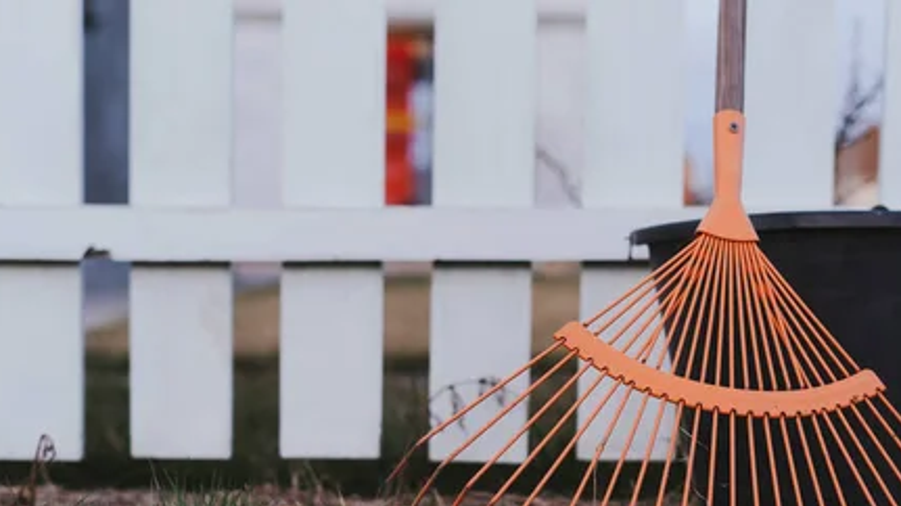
Estimate how far from the lens the surface at (26, 429) is. About 1.7 m
Need depth of the rake ferrule @ (728, 180) from the camera. About 1.3 m
Find the depth of the surface at (53, 362). About 1.6 m
